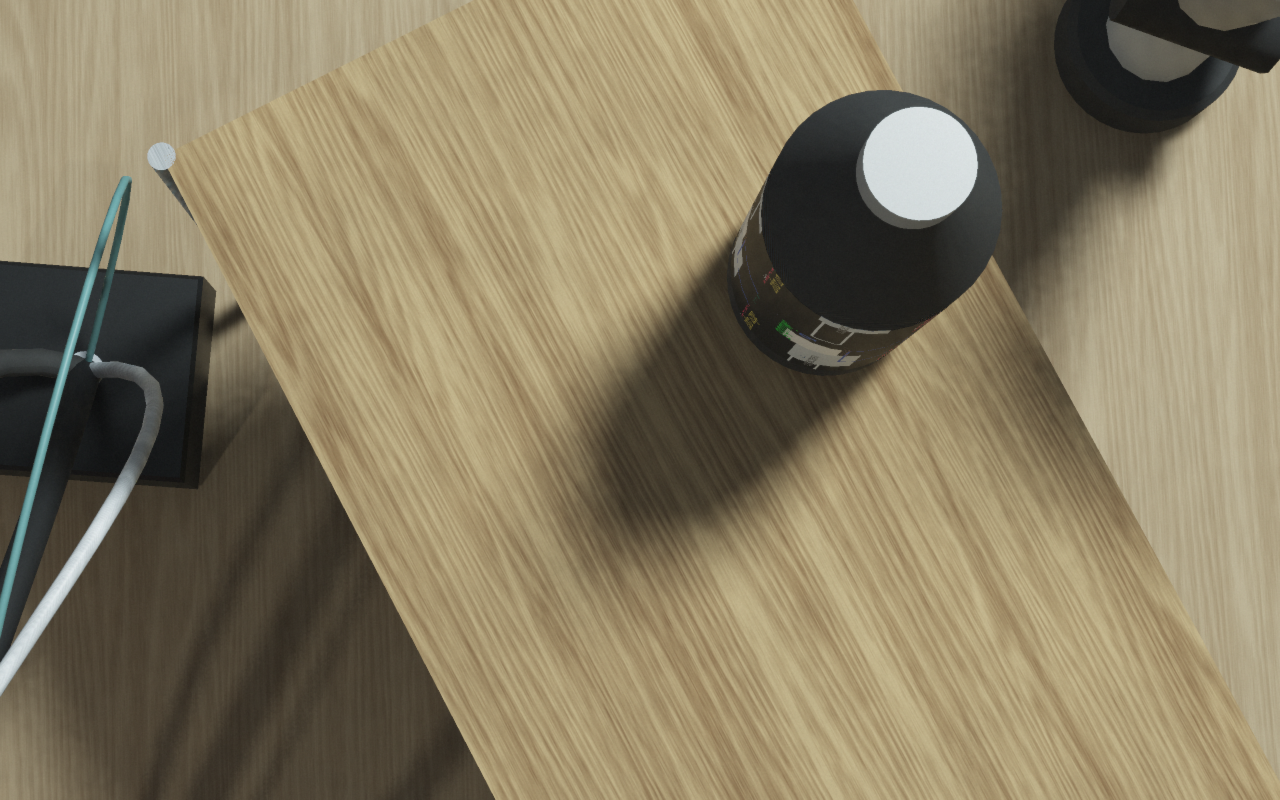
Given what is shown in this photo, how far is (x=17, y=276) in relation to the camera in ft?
3.396

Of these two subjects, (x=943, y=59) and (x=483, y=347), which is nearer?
(x=483, y=347)

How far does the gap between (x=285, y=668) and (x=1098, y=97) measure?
467 mm

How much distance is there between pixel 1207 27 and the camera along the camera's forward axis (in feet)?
3.222

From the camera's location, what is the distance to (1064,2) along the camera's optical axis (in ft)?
3.687

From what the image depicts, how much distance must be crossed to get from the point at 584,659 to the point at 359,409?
0.370 feet

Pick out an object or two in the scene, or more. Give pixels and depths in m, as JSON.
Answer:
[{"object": "bottle", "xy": [863, 232], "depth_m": 0.624}]

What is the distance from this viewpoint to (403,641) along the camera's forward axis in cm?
107.5

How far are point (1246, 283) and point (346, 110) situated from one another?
51.5 cm

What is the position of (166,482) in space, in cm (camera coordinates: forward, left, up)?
(103.8, 21.4, -3.7)

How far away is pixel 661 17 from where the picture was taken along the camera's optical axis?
0.793m

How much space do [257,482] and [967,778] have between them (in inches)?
17.00

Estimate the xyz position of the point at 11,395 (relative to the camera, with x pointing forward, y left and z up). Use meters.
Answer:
(1.030, 0.281, 0.002)

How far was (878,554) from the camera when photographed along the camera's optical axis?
777 mm

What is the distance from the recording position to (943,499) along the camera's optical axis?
780 mm

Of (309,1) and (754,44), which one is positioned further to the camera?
(309,1)

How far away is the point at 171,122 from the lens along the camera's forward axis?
43.10 inches

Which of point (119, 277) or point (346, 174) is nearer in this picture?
point (346, 174)
